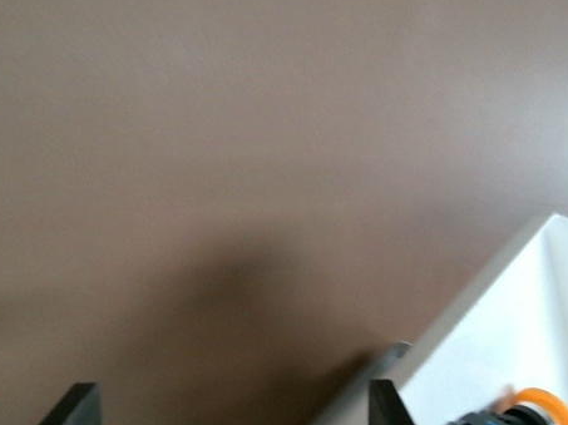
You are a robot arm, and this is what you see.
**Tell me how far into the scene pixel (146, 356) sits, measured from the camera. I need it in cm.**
Approximately 38.7 cm.

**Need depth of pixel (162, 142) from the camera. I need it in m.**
Approximately 0.361 m.

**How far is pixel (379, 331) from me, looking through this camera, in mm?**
Approximately 542 mm.

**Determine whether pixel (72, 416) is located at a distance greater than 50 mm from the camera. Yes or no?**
Yes.

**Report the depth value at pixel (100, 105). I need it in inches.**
Approximately 13.0 in.

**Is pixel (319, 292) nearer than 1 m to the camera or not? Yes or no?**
Yes.

